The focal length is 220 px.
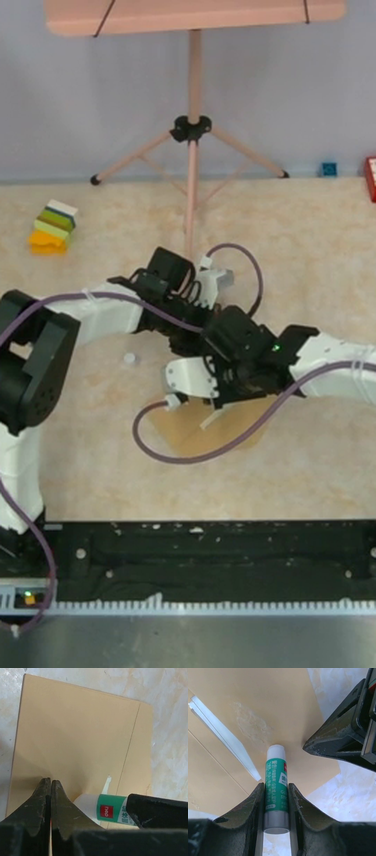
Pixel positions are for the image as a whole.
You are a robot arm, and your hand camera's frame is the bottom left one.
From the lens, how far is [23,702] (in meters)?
0.119

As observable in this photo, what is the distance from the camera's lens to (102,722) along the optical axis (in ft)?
0.555

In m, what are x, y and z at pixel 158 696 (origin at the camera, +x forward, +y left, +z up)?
(0.212, -0.057, 0.059)

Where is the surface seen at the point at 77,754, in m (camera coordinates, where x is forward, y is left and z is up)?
(0.160, 0.013, 0.005)

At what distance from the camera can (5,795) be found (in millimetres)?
129

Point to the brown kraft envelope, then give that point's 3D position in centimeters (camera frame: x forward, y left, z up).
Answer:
(74, 731), at (15.2, 1.4, 2.1)

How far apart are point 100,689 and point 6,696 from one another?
0.071 metres

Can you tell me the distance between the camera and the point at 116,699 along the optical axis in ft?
0.568

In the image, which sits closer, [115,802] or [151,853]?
[151,853]

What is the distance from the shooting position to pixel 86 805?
16.7 centimetres

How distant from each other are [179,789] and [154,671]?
0.559 ft

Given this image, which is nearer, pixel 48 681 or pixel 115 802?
pixel 48 681

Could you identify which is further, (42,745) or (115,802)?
(115,802)

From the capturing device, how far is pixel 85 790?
17.9 cm

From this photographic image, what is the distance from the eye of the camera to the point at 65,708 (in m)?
0.141

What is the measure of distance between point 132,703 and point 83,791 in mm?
82

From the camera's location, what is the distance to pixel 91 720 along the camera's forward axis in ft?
0.525

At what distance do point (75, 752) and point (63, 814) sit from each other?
0.078 m
